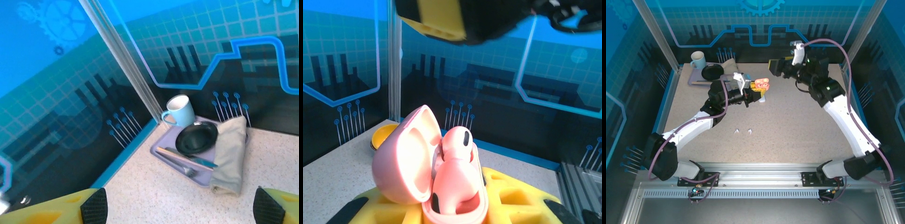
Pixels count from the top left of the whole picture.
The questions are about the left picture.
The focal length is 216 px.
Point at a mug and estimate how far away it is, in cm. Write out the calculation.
Position in the image: (181, 110)
Opposite edges: (170, 98), (183, 127)
Size in pixels = sqrt((183 - 170)**2 + (127 - 98)**2) = 32 px
True size ~ 11.5 cm
Depth = focal length * true size / size in pixels = 216 * 11.5 / 32 = 77.6 cm
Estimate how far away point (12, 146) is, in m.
0.614
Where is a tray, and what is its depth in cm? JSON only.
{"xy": [172, 134], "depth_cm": 80.6}
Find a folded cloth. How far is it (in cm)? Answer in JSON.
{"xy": [228, 152], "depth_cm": 60.9}
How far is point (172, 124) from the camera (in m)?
0.824
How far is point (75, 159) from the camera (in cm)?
75.0
